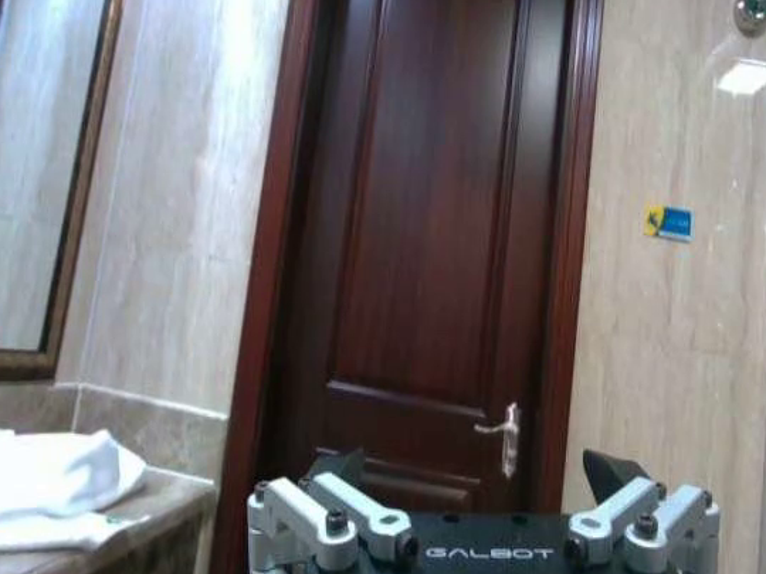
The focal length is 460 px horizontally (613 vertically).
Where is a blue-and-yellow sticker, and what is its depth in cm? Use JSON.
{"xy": [664, 221], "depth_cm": 119.0}
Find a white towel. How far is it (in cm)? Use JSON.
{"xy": [53, 479], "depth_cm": 77.7}
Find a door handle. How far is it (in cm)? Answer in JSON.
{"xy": [509, 430], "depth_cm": 121.7}
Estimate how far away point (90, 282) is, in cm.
114.3
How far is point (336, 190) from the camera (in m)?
1.29
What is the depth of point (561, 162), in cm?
121.7
